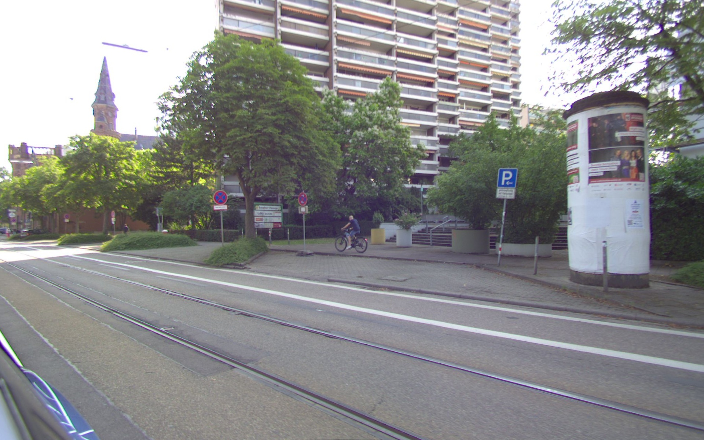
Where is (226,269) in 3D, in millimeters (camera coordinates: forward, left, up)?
(14059, 4623, -1886)

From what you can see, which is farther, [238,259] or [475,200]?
[475,200]

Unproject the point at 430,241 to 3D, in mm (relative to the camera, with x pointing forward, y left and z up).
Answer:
(19396, -4454, -1159)

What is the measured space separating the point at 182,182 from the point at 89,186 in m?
7.83

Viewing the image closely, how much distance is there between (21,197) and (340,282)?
5783cm

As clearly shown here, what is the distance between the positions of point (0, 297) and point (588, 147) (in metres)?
17.1

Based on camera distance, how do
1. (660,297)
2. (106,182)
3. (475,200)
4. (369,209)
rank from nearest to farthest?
(660,297) < (475,200) < (369,209) < (106,182)

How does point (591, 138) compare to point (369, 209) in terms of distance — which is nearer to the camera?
point (591, 138)

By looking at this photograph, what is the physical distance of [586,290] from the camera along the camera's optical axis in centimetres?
801

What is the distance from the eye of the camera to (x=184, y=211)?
33406 millimetres

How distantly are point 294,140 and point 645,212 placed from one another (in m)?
13.3

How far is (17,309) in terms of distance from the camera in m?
7.11

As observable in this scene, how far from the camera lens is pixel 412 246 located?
22.0 meters

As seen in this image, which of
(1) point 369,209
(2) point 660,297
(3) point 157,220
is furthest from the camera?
(3) point 157,220

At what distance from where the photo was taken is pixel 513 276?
33.6 ft

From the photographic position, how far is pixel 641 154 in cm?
769

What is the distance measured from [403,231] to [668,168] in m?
18.9

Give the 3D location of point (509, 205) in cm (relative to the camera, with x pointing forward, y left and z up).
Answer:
(1470, -656, 51)

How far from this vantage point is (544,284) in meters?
8.98

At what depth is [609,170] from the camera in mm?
12587

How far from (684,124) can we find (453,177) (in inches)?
1561

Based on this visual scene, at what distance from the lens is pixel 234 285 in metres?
9.96
